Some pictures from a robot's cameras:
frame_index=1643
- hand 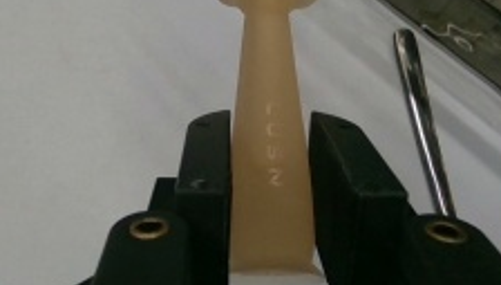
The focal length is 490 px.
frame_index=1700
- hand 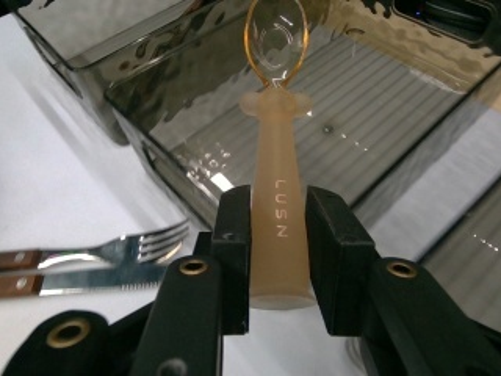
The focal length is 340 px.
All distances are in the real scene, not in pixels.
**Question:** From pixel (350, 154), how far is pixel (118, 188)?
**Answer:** Approx. 6.9 inches.

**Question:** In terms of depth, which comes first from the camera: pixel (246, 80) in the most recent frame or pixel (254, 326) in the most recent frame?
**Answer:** Pixel (254, 326) in the most recent frame.

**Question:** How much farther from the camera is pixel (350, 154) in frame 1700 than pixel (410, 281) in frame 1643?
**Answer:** 7.5 inches.

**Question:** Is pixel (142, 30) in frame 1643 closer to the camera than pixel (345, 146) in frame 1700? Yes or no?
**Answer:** Yes.

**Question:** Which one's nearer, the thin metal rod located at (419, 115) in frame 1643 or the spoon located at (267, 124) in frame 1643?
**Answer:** The spoon.

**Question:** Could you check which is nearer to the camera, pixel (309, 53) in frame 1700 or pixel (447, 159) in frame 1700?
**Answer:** Pixel (447, 159) in frame 1700.

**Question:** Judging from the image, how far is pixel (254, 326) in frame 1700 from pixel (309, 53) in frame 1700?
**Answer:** Approx. 9.9 inches.

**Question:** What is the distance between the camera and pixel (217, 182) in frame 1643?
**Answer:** Approx. 3.0 inches.

